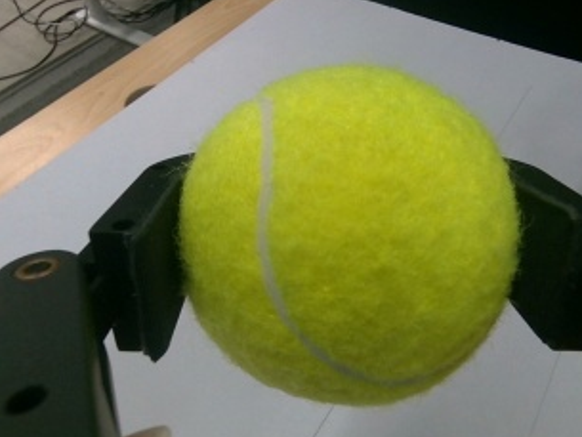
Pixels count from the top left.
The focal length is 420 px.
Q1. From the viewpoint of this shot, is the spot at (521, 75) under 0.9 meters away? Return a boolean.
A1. True

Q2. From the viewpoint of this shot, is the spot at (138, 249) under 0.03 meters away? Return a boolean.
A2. False

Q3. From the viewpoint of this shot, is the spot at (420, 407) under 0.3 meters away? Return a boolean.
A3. True

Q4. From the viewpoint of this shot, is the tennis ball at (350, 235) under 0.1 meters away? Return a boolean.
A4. True

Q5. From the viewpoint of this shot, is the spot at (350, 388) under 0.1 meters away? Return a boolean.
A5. True

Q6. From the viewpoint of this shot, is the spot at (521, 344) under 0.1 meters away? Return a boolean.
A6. False

